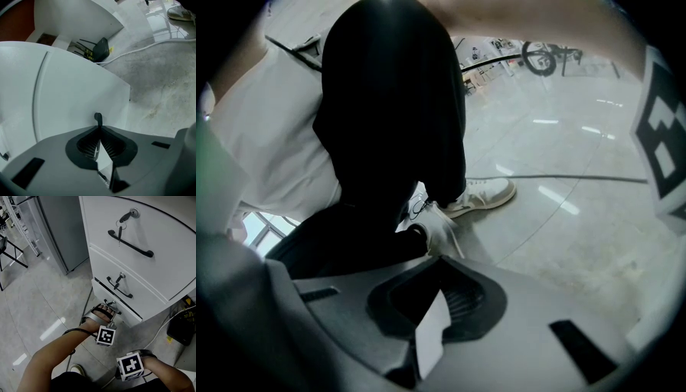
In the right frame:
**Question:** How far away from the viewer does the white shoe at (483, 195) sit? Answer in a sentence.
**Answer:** In camera coordinates, the white shoe at (483, 195) has a depth of 0.33 m.

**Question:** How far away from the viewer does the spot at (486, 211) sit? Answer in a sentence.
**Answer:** In camera coordinates, the spot at (486, 211) has a depth of 0.35 m.

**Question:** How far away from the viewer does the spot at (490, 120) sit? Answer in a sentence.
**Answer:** In camera coordinates, the spot at (490, 120) has a depth of 0.72 m.

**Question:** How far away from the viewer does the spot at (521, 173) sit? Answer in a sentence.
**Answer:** In camera coordinates, the spot at (521, 173) has a depth of 0.32 m.

